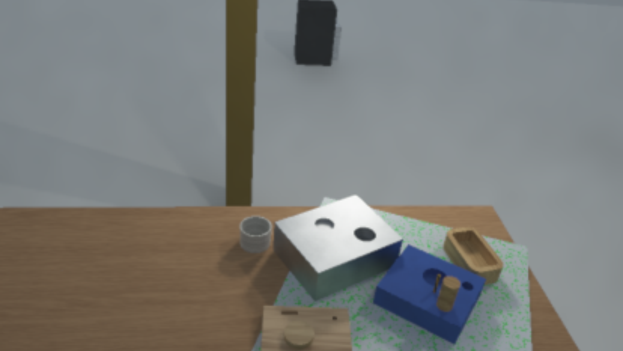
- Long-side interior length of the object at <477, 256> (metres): 0.083
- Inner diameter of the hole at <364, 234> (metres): 0.035
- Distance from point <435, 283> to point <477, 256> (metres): 0.154
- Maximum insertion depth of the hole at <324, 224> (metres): 0.006
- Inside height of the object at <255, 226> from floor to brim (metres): 0.033
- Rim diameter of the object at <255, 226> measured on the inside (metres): 0.045
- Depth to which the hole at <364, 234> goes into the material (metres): 0.020
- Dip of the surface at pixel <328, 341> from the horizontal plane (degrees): 0
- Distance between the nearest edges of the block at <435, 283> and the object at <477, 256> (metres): 0.012
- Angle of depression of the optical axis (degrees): 35
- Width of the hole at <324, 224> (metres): 0.031
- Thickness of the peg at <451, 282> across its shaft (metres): 0.023
